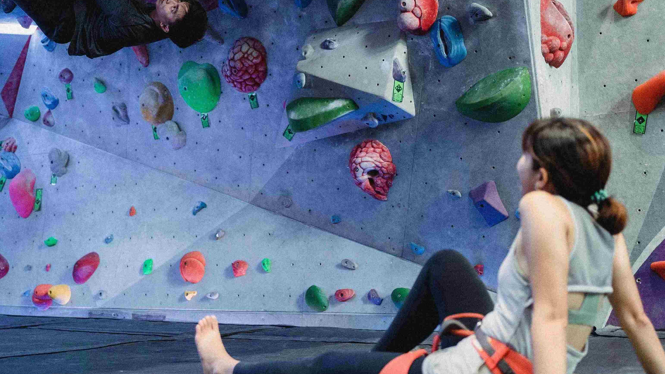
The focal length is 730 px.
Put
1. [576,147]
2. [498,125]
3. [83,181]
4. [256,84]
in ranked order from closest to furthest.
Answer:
[576,147] → [498,125] → [256,84] → [83,181]

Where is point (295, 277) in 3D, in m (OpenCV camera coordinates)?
(-0.23, 0.54, 4.43)

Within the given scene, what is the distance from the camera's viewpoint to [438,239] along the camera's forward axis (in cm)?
404

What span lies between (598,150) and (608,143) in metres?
0.06

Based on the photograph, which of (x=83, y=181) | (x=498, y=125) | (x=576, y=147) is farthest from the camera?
(x=83, y=181)

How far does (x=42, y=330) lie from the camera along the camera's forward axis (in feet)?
13.3

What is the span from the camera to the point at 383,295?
414 cm

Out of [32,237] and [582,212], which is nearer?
[582,212]

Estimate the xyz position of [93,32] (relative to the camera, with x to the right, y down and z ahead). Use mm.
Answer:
(-1172, -759, 3493)

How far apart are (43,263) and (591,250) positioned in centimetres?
480

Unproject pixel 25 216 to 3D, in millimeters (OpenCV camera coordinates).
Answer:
(-2399, 230, 5572)

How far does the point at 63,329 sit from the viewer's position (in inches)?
164

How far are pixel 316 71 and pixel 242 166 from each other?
3.35ft

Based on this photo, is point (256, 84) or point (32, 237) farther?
point (32, 237)

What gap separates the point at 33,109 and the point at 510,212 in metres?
3.79

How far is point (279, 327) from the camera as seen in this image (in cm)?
424

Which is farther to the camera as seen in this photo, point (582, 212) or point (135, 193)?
point (135, 193)

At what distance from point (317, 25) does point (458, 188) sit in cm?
126

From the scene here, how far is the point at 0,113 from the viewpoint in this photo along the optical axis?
580 centimetres

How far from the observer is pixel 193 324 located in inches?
181

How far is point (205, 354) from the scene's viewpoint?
2.11m

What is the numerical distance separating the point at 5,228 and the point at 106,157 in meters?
1.08

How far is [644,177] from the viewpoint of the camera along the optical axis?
379cm
